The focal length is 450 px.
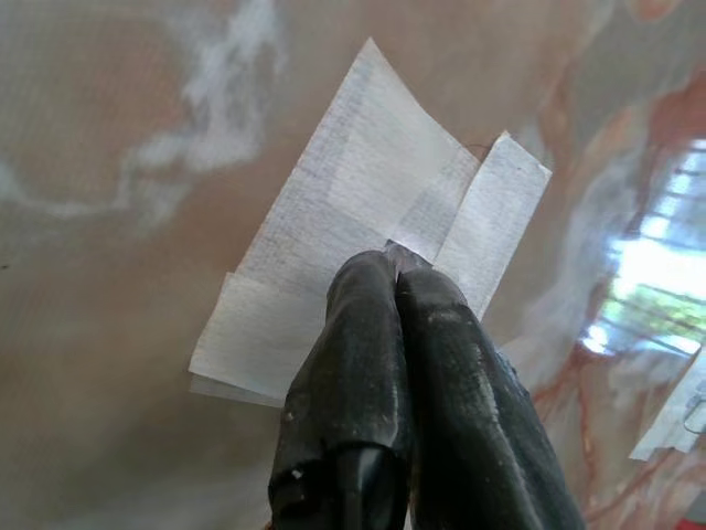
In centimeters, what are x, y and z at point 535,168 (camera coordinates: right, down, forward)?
(5.7, -2.7, 13.7)

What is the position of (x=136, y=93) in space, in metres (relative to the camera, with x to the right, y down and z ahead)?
(-0.038, -0.029, 0.078)

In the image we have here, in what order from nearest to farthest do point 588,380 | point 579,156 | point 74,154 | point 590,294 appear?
point 74,154 < point 579,156 < point 590,294 < point 588,380

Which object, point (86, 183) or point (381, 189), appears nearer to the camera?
point (86, 183)

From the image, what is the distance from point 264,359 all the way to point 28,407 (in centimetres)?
4.9

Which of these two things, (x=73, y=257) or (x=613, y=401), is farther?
(x=613, y=401)

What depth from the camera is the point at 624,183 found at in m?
0.165

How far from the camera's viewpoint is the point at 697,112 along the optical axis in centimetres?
17.1

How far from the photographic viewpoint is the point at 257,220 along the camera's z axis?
99 mm

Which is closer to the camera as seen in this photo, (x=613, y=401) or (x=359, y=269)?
(x=359, y=269)

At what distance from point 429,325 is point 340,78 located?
58mm

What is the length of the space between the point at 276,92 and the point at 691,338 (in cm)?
28.9

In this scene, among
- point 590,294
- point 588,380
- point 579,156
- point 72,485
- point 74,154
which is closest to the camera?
point 74,154

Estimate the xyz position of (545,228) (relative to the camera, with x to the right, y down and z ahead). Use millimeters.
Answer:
(66, -10, 151)

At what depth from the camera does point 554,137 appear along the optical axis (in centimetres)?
13.6

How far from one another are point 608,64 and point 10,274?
16.3cm

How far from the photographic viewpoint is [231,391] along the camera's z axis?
0.112 m

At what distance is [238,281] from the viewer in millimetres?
102

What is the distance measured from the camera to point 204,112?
0.281 ft

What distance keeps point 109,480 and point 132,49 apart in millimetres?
95

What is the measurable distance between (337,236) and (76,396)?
6.7 cm

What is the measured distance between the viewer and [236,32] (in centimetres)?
8.3

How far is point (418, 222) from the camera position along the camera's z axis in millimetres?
122
